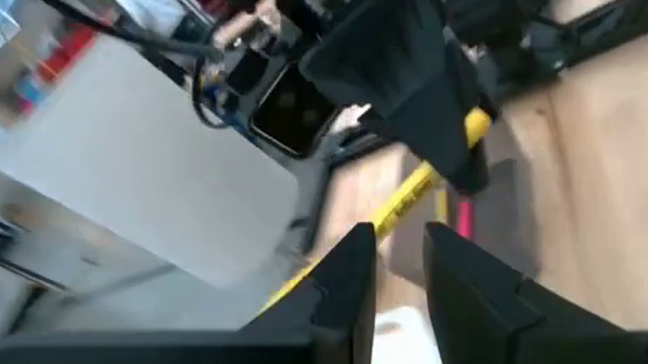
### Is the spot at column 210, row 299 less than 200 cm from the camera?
No

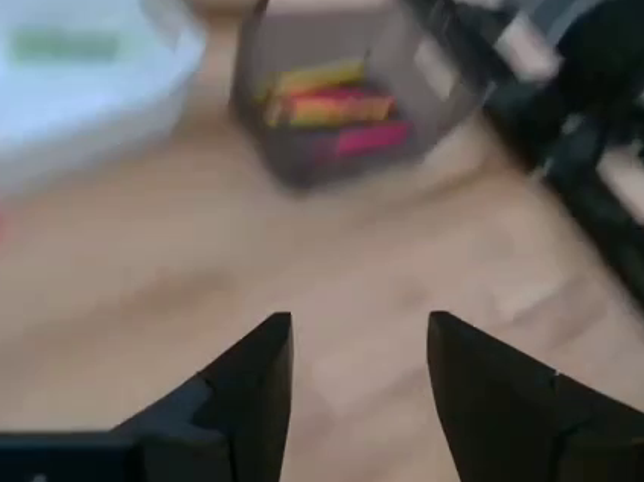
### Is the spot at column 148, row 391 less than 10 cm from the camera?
No

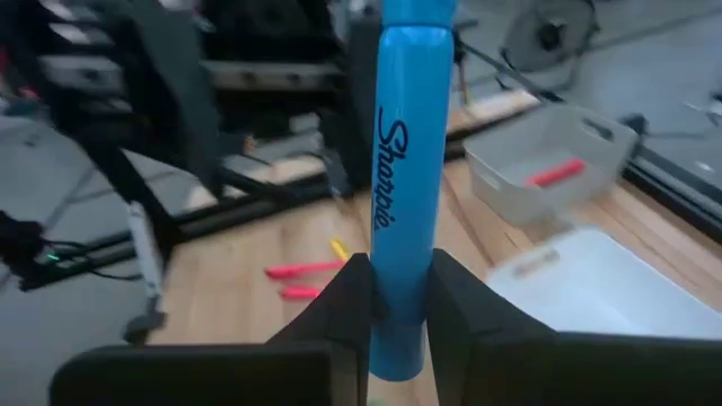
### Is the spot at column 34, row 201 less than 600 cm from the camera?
Yes

